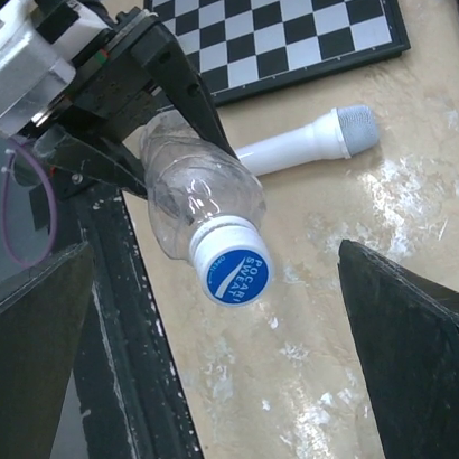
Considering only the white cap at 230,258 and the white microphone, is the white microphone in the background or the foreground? the background
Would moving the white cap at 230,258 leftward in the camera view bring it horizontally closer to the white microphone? no
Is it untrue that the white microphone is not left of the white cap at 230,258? no
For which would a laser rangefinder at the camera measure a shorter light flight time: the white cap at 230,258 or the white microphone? the white cap
